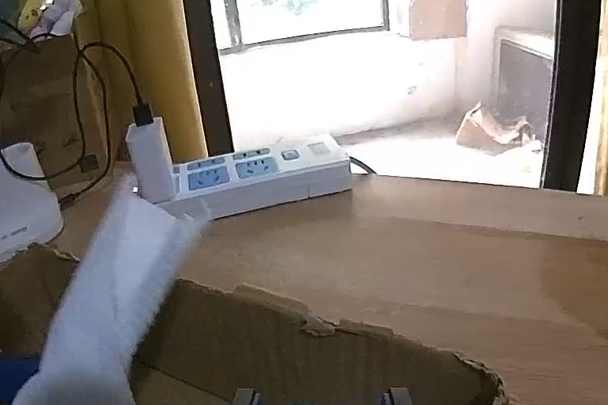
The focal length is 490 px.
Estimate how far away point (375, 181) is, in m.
0.420
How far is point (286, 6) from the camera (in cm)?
198.0
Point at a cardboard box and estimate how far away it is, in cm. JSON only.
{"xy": [209, 343], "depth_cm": 21.9}
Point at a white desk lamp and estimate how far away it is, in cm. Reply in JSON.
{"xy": [7, 211], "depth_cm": 39.2}
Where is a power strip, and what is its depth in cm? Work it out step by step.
Pixel: (254, 178)
Opposite edges: (175, 196), (347, 159)
Size in pixels = √((347 − 175)² + (196 − 159)²) = 176 px
Real size ≈ 14.5 cm
Depth = focal length × real size / size in pixels = 490 × 14.5 / 176 = 40.4 cm
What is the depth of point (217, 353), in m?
0.220
